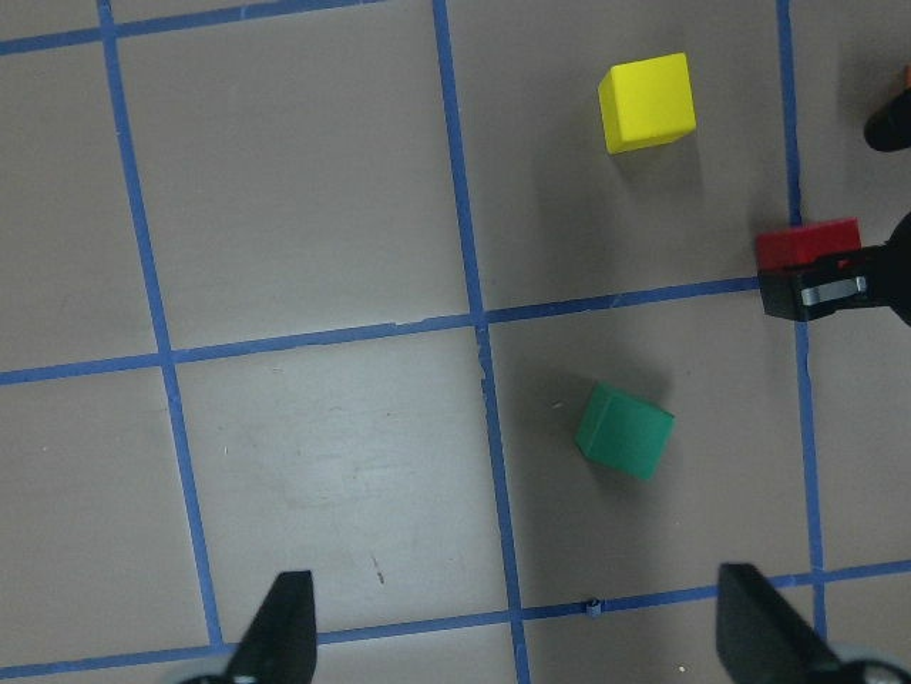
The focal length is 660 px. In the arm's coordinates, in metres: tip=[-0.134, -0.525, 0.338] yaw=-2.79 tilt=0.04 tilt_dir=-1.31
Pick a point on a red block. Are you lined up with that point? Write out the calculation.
Red block: at (802, 245)
Where the gripper would land: (477, 387)
Error right in the image ~ 0.217 m
Error up in the image ~ 0.098 m
Image right, in the arm's axes = (cos(yaw), sin(yaw)) = (cos(-2.79), sin(-2.79)) = (-0.939, -0.344)
Image up, in the arm's axes = (-sin(yaw), cos(yaw)) = (0.344, -0.939)
Move = error right * image right + error up * image up = 0.217 * (-0.939, -0.344) + 0.098 * (0.344, -0.939) = (-0.170, -0.167) m
New position = tip + move = (-0.134, -0.525) + (-0.170, -0.167) = (-0.304, -0.692) m
Distance to move = sqrt((-0.170)**2 + (-0.167)**2) = 0.238 m
Lined up (within 0.02 m)? 0.238 >= 0.02, so no
